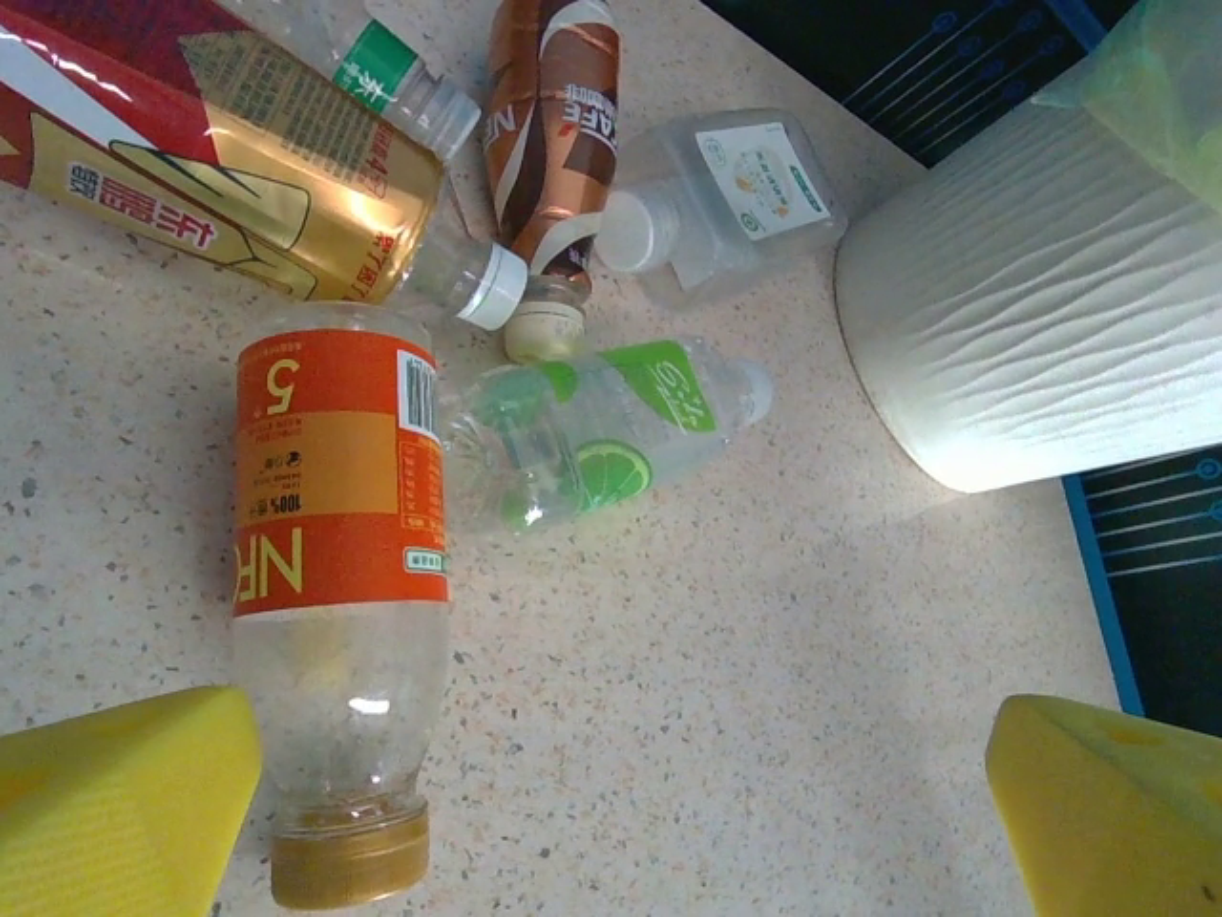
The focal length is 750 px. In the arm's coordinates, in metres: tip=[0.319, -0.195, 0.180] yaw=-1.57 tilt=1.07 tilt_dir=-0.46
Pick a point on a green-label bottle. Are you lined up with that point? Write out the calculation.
Green-label bottle: at (592, 430)
Where the gripper would land if lowered vertically: (299, 759)
Error right in the image ≈ 0.072 m
Error up in the image ≈ 0.107 m
Image right, in the arm's axes = (cos(yaw), sin(yaw)) = (cos(-1.57), sin(-1.57)) = (0.001, -1.000)
Image up, in the arm's axes = (-sin(yaw), cos(yaw)) = (1.000, 0.001)
Move = error right × image right + error up × image up = 0.072 × (0.001, -1.000) + 0.107 × (1.000, 0.001) = (0.107, -0.072) m
Goal = tip + move = (0.319, -0.195) + (0.107, -0.072) = (0.426, -0.267) m
Length of the move = √(0.107² + (-0.072)²) = 0.129 m
Lined up (within 0.02 m)? 0.129 ≥ 0.02, so no
